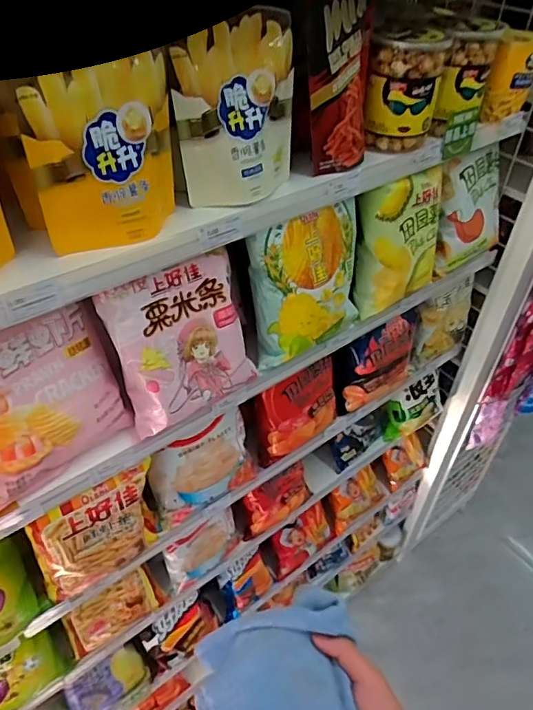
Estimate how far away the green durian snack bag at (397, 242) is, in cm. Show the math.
Edges: (440, 166), (361, 319)
Physical size ≈ 24.5 cm
Size in pixels = √((440 - 361)² + (319 - 166)²) = 172 px
Focal length ≈ 520 px
Distance from the camera = focal length × physical size / size in pixels = 520 × 24.5 / 172 = 74.1 cm
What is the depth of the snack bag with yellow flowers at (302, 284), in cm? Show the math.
Edges: (353, 199), (261, 370)
Physical size ≈ 24.2 cm
Size in pixels = √((353 - 261)² + (370 - 199)²) = 194 px
Distance from the camera = focal length × physical size / size in pixels = 520 × 24.2 / 194 = 64.9 cm
